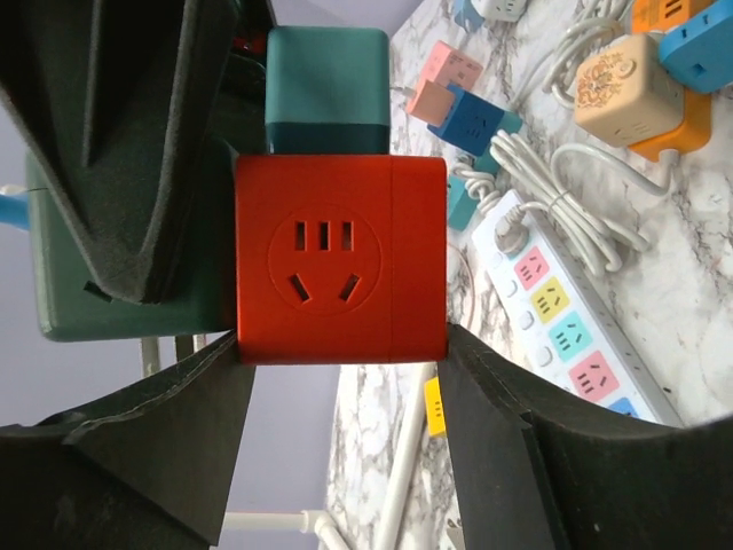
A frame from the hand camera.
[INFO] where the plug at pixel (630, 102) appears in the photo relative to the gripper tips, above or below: above
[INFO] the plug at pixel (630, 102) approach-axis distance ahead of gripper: 8.6 inches
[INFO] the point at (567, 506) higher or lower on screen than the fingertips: lower
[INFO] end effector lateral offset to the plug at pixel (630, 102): 7.6 inches to the right
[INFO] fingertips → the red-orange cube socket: 1.6 inches
